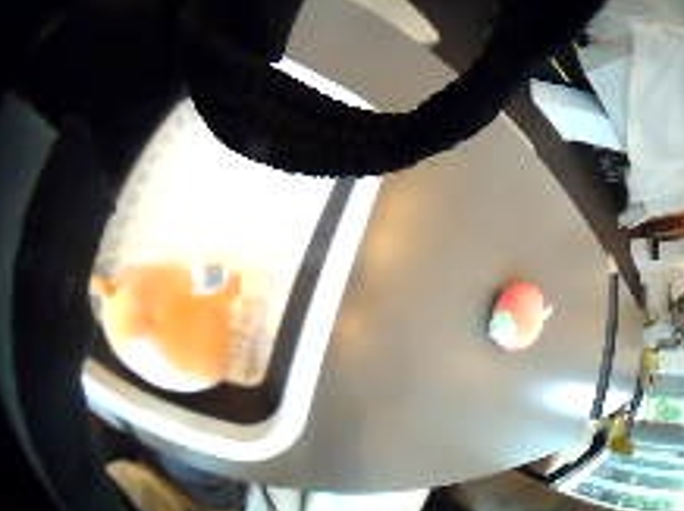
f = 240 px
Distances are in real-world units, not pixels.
what is distance between the spot at (340, 459) and the spot at (534, 95)
Round it. -> 423 centimeters
How far into the scene is the spot at (202, 217), counting from the camera? Round it. -> 26 centimeters
Does the spot at (218, 415) appear deeper in the image than the spot at (513, 296)? -> No
